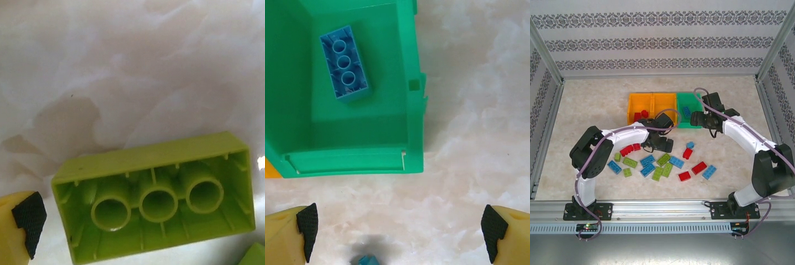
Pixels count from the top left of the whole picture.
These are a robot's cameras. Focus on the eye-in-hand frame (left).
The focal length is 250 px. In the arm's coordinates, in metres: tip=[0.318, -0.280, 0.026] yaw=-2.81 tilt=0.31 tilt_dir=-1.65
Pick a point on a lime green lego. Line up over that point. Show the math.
Lime green lego: pixel (157, 198)
Going straight down, the gripper lands at: (158, 205)
Gap right in the picture ~ 0.000 m
Gap up in the picture ~ 0.004 m
Picture right, in the arm's axes = (cos(yaw), sin(yaw)) = (cos(-2.81), sin(-2.81)) = (-0.946, -0.326)
Picture up, in the arm's axes = (-sin(yaw), cos(yaw)) = (0.326, -0.946)
Move = gap right * picture right + gap up * picture up = 0.000 * (-0.946, -0.326) + 0.004 * (0.326, -0.946) = (0.001, -0.004) m
New position = tip + move = (0.318, -0.280) + (0.001, -0.004) = (0.319, -0.284) m
Length of the move = sqrt(0.001**2 + (-0.004)**2) = 0.004 m
Already lined up (within 0.02 m)? 0.004 < 0.02, so yes
